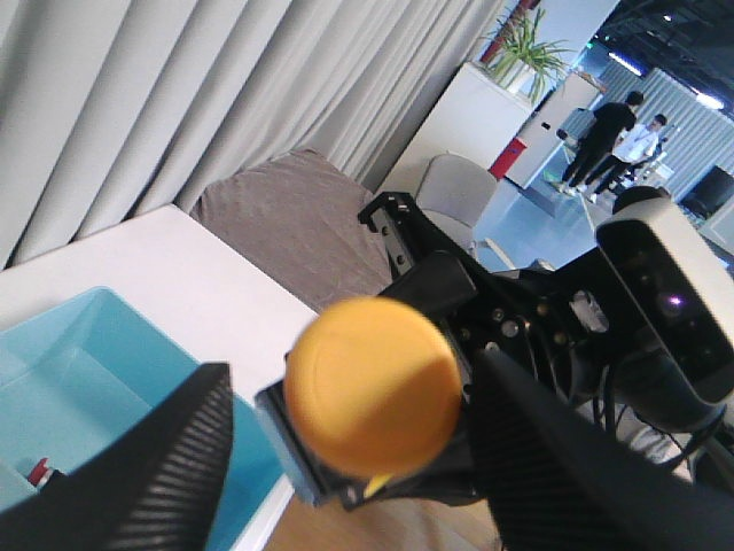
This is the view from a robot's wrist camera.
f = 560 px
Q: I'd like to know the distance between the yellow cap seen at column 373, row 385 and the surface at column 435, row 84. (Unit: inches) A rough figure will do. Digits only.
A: 89
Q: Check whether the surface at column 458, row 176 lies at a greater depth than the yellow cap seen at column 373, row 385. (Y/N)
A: Y
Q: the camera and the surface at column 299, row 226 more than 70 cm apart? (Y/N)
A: Y
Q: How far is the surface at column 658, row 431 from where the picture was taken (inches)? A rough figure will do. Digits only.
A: 14
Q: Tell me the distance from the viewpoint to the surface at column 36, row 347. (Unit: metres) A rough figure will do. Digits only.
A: 0.63
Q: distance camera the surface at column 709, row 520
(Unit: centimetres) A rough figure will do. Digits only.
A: 7
